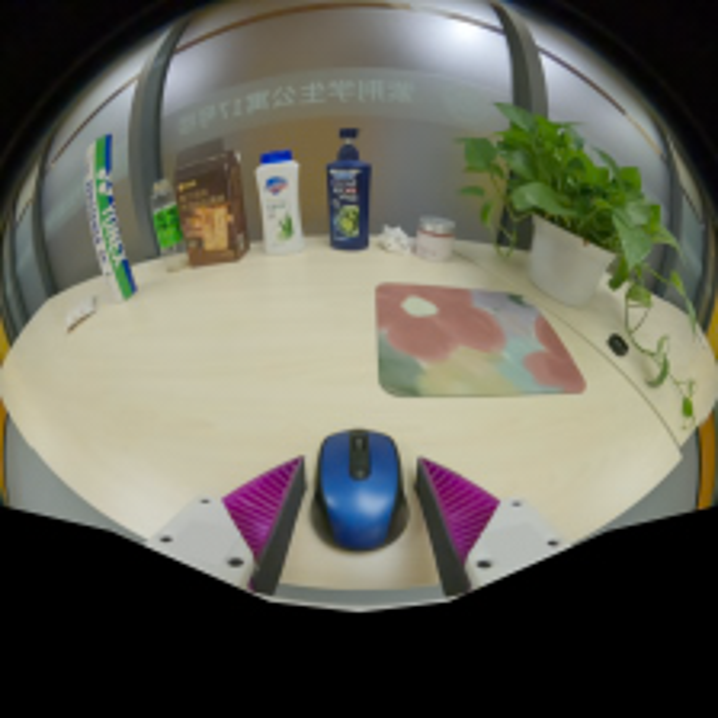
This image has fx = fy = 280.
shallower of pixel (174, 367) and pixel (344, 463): Pixel (344, 463).
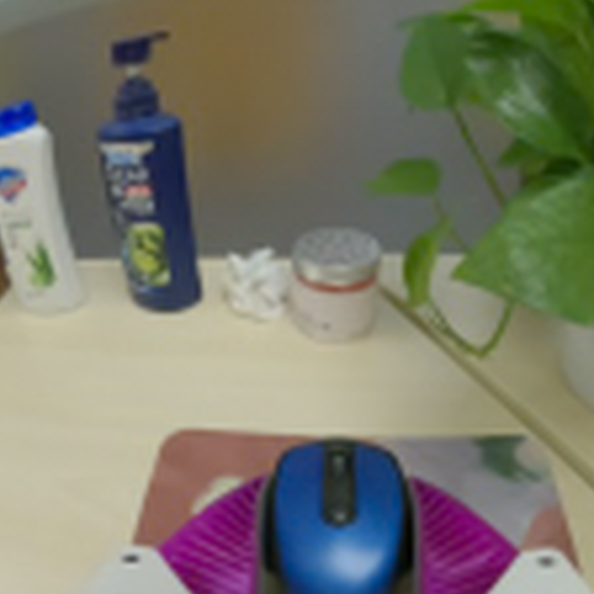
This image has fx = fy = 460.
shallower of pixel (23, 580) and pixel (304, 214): Pixel (23, 580).
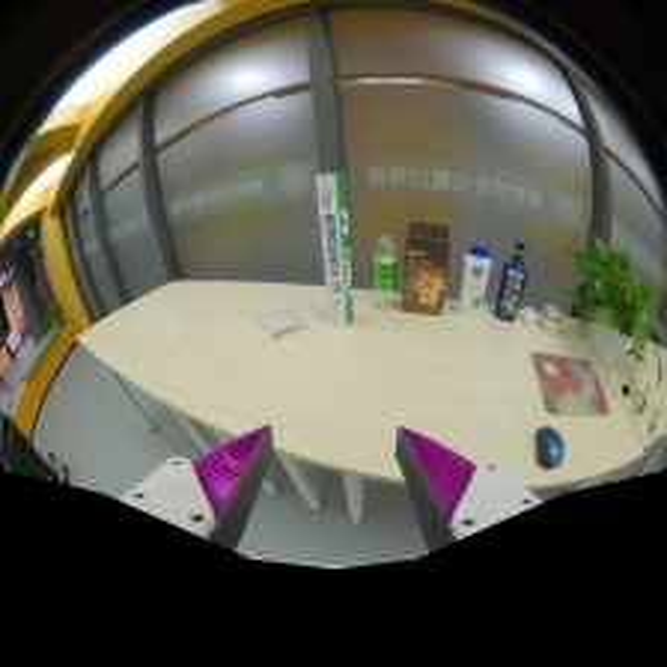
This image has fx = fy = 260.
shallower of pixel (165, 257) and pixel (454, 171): Pixel (454, 171).
